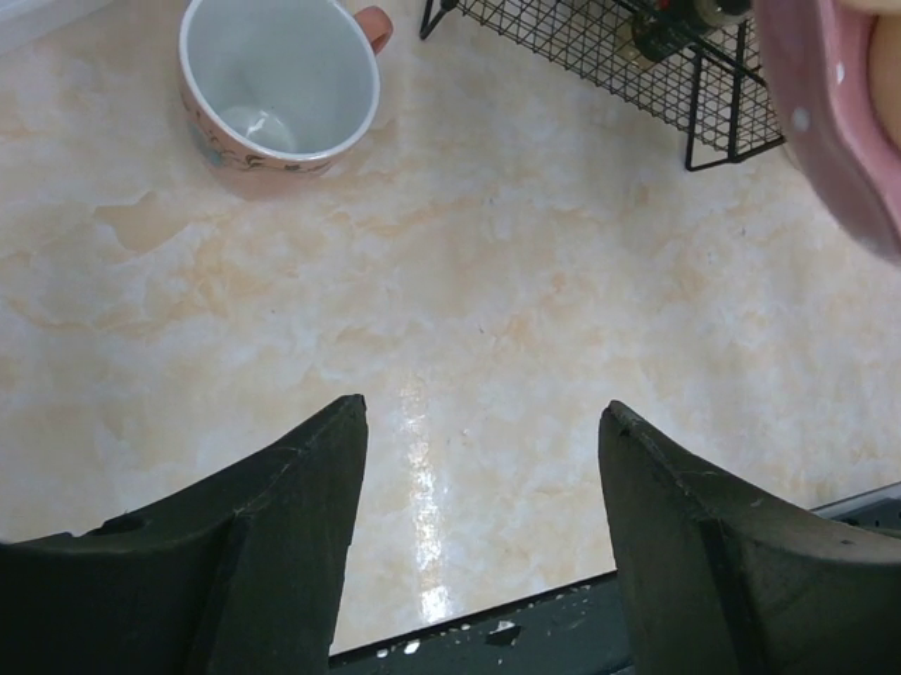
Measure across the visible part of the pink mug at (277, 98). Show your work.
Physical span: about 7.9 cm
Edge pixels: (182, 98), (377, 98)
Span in the image = 377 - 182 = 195 px
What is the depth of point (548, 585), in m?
0.406
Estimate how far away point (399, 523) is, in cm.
36.2
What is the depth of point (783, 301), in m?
0.546
